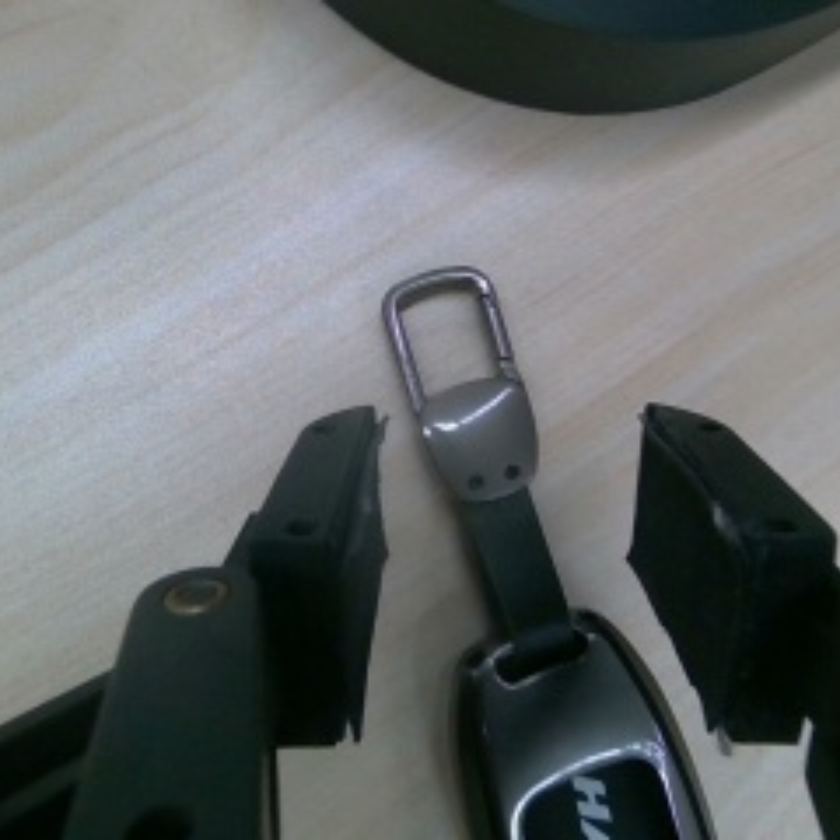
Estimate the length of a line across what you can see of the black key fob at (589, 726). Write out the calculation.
True size ≈ 3.7 cm
Opposite edges: (456, 726), (673, 726)
Apparent size = 673 - 456 = 217 px
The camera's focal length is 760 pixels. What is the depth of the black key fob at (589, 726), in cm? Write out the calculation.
Depth = focal length * true size / apparent size = 760 * 3.7 / 217 = 13.0 cm
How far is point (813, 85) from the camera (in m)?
0.159
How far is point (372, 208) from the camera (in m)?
0.143
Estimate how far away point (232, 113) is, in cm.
13.9
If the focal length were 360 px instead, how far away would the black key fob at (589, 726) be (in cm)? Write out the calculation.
Depth = focal length * true size / apparent size = 360 * 3.7 / 217 = 6.1 cm
